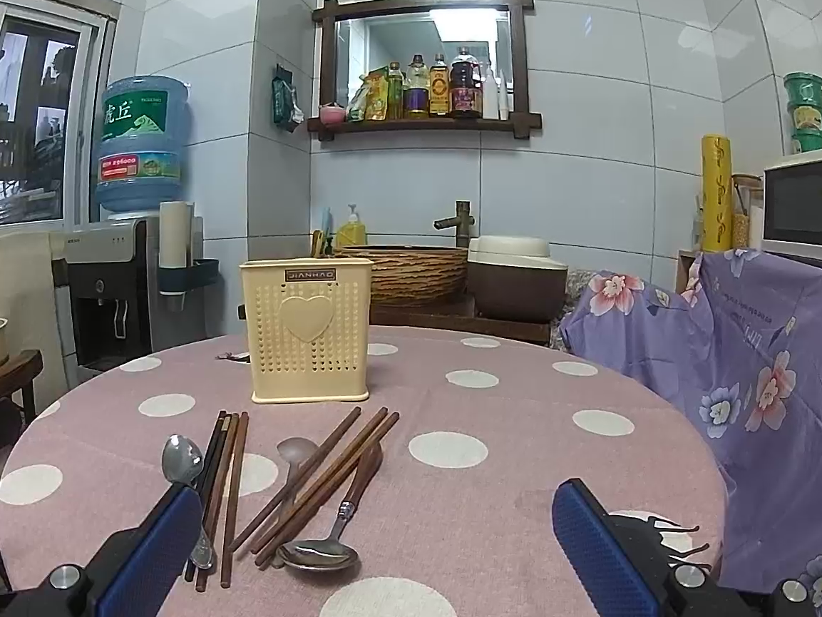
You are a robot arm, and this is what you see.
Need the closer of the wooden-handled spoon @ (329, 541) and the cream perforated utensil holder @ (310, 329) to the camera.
the wooden-handled spoon
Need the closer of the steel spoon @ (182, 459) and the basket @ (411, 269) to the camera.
the steel spoon
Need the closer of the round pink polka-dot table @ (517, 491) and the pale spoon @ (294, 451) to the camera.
the round pink polka-dot table
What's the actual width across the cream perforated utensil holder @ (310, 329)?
12.9 centimeters
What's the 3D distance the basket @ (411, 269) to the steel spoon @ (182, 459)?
79.8 centimeters
